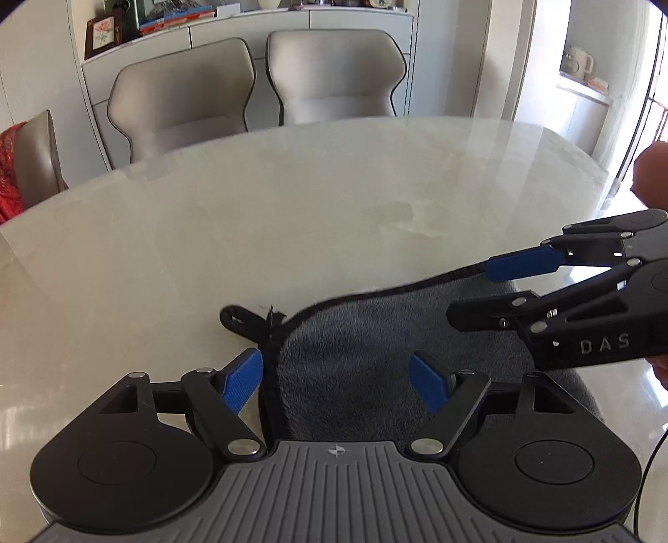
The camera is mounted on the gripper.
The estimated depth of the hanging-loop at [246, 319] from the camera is 194 mm.
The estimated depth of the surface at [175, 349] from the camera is 189 mm.
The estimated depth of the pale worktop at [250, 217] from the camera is 280 mm.
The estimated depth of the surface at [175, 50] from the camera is 730 mm.
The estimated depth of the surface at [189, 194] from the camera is 309 mm.
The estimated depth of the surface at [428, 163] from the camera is 356 mm.
